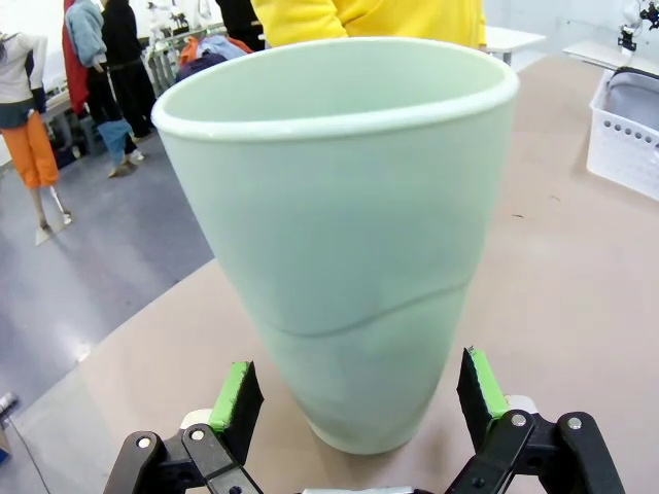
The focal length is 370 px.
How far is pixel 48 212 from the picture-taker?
2.51 meters

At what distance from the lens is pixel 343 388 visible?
108mm

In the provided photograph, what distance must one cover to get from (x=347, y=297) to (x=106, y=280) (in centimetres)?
209.5

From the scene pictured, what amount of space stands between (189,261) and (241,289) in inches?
72.40

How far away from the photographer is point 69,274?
1847 mm

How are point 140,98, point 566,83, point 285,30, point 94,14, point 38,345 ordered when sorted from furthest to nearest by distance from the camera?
point 140,98, point 94,14, point 38,345, point 566,83, point 285,30

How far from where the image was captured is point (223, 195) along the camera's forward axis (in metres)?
0.06

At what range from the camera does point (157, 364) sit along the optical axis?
213 millimetres

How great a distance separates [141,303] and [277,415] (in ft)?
5.52

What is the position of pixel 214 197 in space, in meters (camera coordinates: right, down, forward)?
(-0.022, -0.012, 0.064)

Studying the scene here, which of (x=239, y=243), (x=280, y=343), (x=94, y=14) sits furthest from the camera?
(x=94, y=14)

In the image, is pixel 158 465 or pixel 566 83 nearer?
pixel 158 465

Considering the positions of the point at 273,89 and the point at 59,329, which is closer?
the point at 273,89

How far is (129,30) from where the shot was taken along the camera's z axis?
7.545 ft

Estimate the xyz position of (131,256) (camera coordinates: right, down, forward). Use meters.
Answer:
(-1.163, -0.048, 1.884)

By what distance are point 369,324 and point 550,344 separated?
0.16m

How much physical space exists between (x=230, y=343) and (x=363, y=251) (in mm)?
178

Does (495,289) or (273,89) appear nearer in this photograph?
(273,89)

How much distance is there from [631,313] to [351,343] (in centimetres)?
22.3

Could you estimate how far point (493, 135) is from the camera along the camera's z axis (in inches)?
2.49

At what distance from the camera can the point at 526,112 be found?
0.46 meters

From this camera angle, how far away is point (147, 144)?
3.17 meters

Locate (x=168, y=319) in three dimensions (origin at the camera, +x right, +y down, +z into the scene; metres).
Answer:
(-0.120, 0.038, 0.243)
